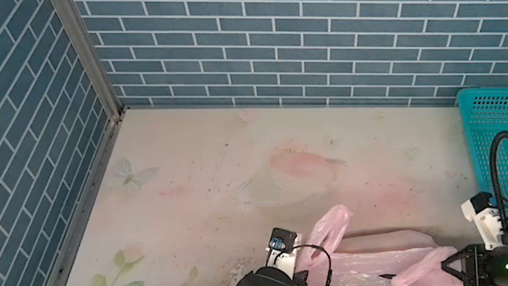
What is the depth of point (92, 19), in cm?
107.6
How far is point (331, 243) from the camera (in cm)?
77.9
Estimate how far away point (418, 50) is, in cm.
114.3
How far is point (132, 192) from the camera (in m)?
1.076
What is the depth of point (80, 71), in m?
1.132
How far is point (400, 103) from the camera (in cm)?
127.0
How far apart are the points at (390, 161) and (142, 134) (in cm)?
62.1
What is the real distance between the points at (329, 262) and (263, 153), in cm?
51.2
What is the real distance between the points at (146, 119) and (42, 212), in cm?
35.9
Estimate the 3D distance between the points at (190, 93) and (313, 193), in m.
0.446
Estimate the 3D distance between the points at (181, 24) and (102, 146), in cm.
39.1
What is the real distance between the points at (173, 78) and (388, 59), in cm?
54.0
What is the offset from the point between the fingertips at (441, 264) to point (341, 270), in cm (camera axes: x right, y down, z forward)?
-17.1, 0.7, -0.7
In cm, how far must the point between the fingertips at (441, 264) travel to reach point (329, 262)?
23.0
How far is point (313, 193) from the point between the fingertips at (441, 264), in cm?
35.7
